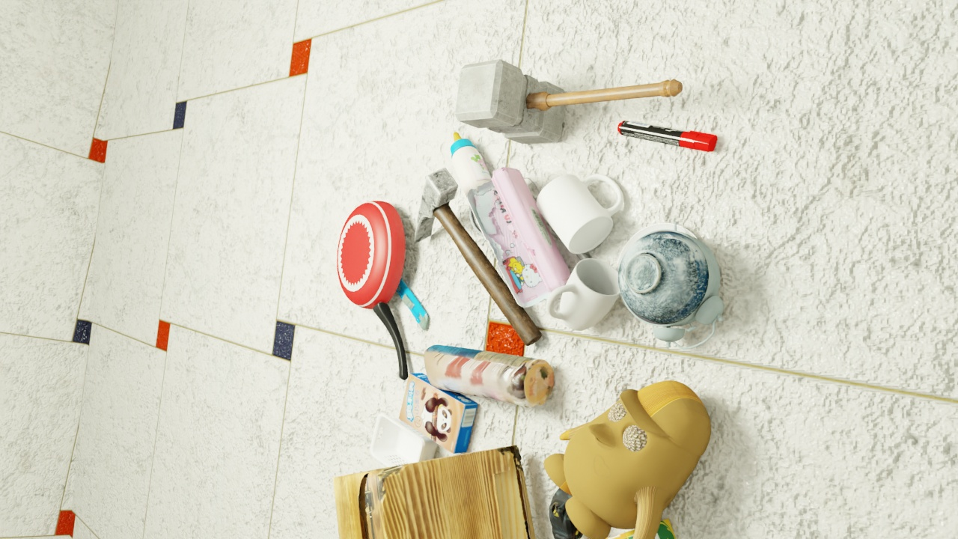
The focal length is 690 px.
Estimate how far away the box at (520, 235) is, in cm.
102.4
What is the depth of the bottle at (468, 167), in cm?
116.2
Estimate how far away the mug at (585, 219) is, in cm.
98.5
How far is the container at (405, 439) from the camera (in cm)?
120.7
